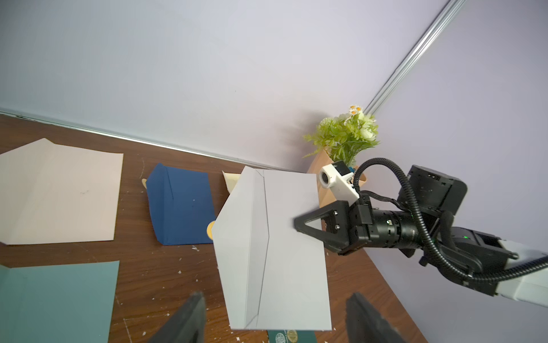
[request] To tow the white envelope @ [271, 260] over to the blue envelope @ [177, 188], which way should the robot drag it, left or right?
[reply] left
[request] Would the blue envelope @ [177, 188] need a longer hook than the white envelope @ [271, 260] to pull it in to the camera?
[reply] yes
[request] Would a small rightward step of the gripper, as seen by the wrist camera, shrink its side-to-side gap to the blue envelope @ [177, 188]?
[reply] no
